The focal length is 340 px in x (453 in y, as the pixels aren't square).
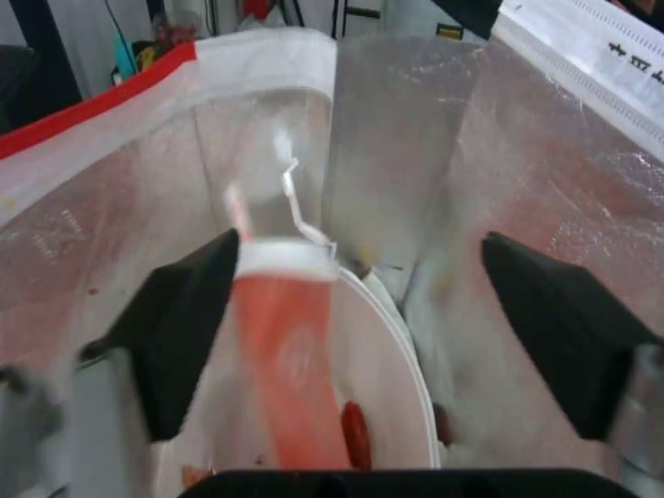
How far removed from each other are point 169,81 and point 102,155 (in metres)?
0.05

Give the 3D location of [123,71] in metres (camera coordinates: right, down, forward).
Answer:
(-0.524, -0.333, 0.829)

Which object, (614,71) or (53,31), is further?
(53,31)

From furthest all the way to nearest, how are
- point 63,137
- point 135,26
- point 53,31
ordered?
point 135,26, point 53,31, point 63,137

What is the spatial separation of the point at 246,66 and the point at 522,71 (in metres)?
0.18

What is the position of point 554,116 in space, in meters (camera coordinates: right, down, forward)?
(0.137, -0.061, 0.204)

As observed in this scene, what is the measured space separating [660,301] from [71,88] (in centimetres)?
87.6

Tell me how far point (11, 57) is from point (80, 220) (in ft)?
1.73

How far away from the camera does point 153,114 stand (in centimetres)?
18.8

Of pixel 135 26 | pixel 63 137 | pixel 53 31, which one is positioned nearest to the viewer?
pixel 63 137

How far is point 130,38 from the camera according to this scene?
2.908 ft

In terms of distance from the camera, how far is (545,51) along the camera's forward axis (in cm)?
18.5

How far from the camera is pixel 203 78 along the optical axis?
7.97 inches

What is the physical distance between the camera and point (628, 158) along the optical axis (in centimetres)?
17.7

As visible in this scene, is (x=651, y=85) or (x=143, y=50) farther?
(x=143, y=50)

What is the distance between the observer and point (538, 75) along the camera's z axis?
20.0 cm

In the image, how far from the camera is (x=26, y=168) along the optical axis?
0.15 metres

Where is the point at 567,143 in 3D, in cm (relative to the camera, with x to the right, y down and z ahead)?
(14.6, -4.9, 20.5)

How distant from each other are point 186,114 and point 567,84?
0.22 m

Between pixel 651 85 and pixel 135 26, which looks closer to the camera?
pixel 651 85

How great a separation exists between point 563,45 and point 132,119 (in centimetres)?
23.5

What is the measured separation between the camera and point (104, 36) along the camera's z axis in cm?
76.6

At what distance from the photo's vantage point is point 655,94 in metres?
0.16
